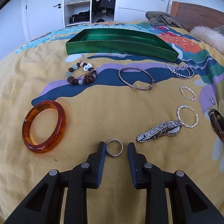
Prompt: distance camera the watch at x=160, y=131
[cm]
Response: Maybe 12 cm.

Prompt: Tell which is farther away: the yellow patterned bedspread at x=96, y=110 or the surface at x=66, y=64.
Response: The surface at x=66, y=64, by depth.

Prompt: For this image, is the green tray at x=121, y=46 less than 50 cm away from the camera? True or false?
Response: true

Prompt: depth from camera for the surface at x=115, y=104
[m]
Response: Approximately 0.14 m.

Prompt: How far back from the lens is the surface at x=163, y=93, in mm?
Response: Estimated at 164 mm.

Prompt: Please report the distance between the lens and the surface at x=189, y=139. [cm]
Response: 11 cm.

